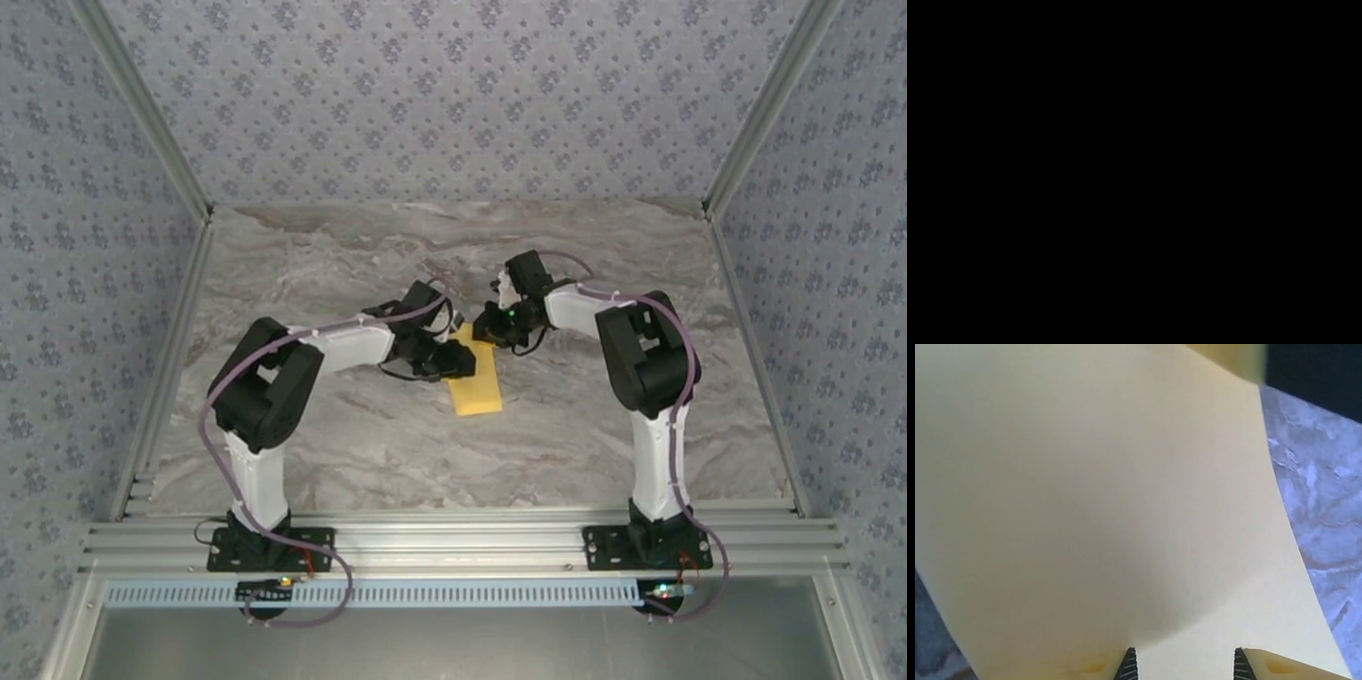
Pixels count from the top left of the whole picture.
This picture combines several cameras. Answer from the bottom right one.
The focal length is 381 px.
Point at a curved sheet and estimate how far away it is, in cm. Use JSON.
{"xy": [1089, 487], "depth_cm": 8.6}
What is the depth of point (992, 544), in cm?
7.7
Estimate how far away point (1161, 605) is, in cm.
10.3
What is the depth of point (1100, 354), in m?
0.081
